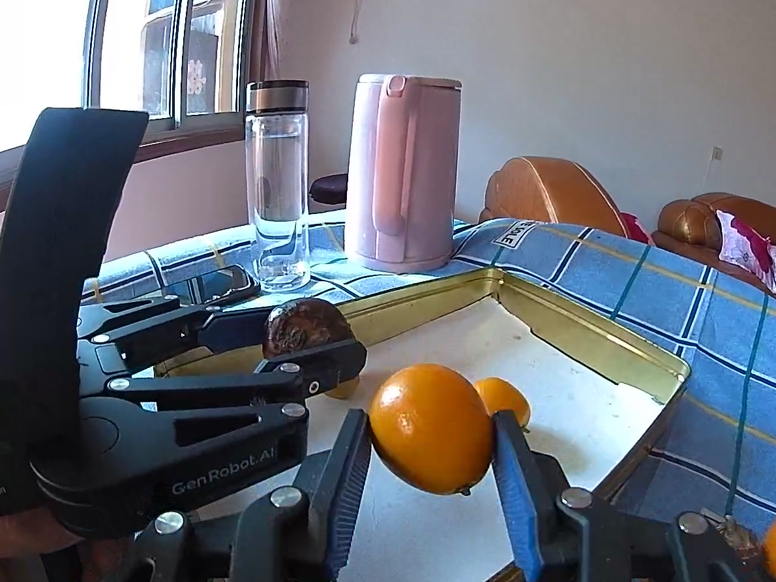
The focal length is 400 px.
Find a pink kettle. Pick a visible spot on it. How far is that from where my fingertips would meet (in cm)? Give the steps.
Where the fingertips would meet: at (430, 427), depth ≈ 12.9 cm
Pink kettle: at (406, 119), depth ≈ 33.8 cm
Forward = object depth - fingertip depth = 33.8 - 12.9 = 20.9 cm
Right of the fingertips ≈ -2.0 cm
Down from the fingertips ≈ -21.9 cm
Total distance = √(forward² + right² + down²) = √(20.9² + (-2.0)² + (-21.9)²) = 30.3 cm
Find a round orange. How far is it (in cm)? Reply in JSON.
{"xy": [500, 393], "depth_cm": 21.6}
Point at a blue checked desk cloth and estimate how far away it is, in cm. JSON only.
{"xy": [761, 428], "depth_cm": 23.3}
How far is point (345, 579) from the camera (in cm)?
14.1
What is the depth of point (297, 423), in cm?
11.0
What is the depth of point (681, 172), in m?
2.206
